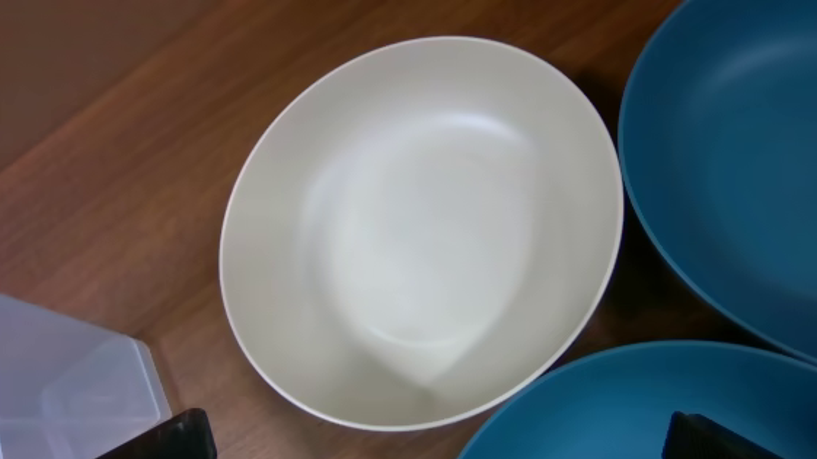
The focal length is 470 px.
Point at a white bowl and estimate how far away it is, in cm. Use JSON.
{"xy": [424, 213], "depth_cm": 27.7}
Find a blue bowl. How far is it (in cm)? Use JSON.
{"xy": [771, 123], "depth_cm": 24.4}
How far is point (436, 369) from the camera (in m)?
0.245
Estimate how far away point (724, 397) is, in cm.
19.5
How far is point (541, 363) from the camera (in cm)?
19.1
